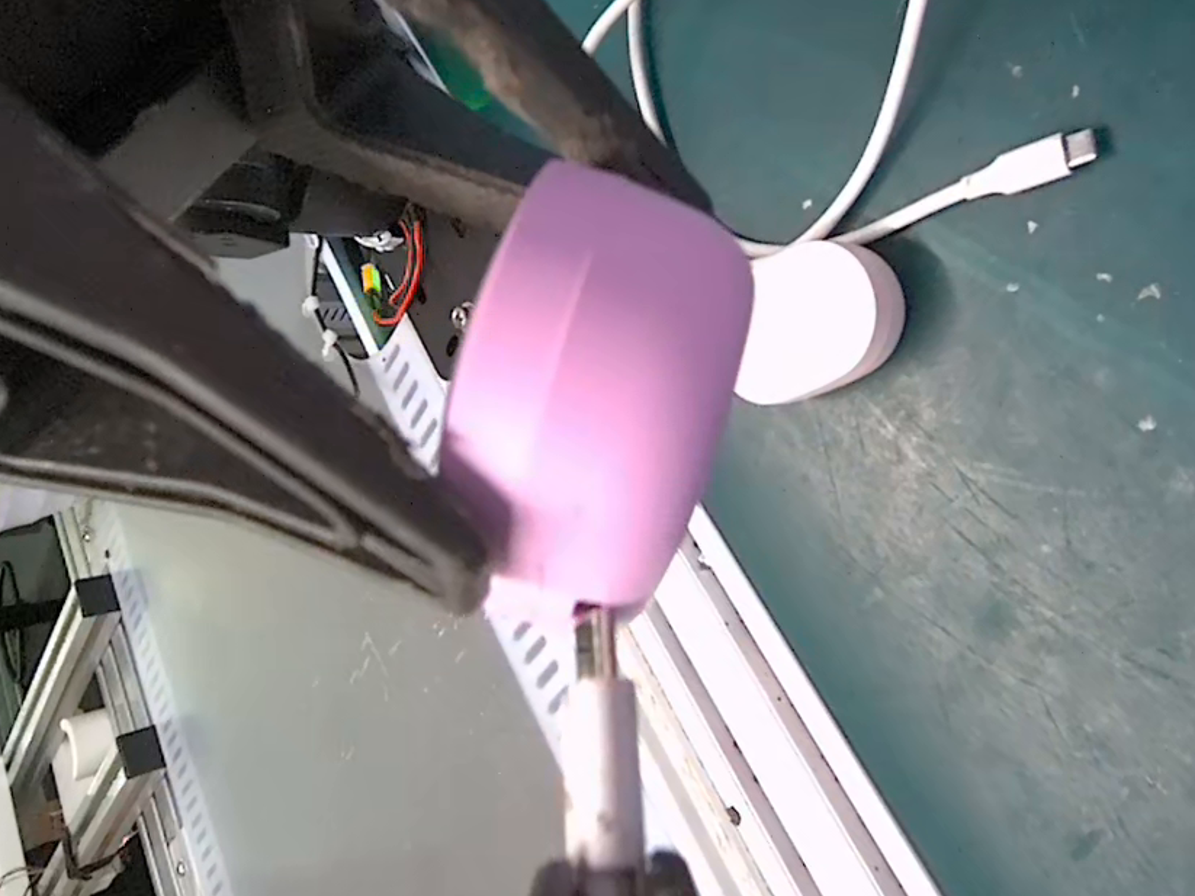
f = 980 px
- Is the width of the case near (600, 371) above 4.5 centimetres? True or false? Write "can't see it" for anything that's not in the picture.
- false
